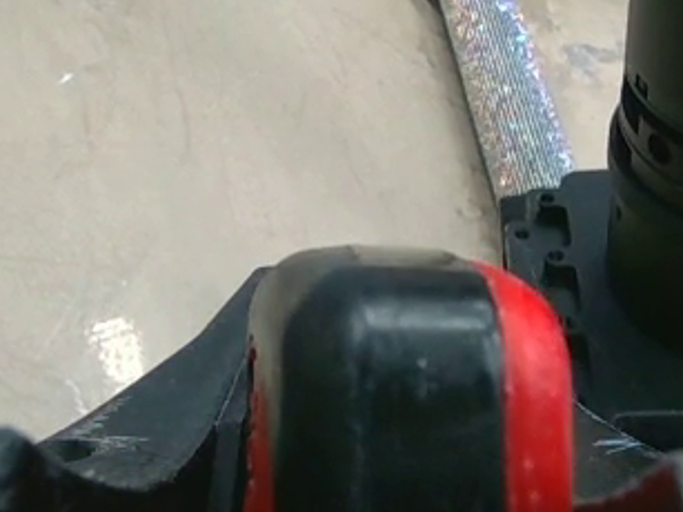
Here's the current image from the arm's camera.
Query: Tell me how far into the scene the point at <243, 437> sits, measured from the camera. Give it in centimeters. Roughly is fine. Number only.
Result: 8
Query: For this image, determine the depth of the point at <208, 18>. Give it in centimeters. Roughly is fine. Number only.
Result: 44
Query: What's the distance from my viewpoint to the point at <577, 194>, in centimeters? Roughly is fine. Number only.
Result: 22
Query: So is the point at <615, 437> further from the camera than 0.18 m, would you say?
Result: No.
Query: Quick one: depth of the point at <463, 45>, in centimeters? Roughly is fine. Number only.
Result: 43
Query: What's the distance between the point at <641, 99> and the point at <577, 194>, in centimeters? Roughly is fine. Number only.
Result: 7
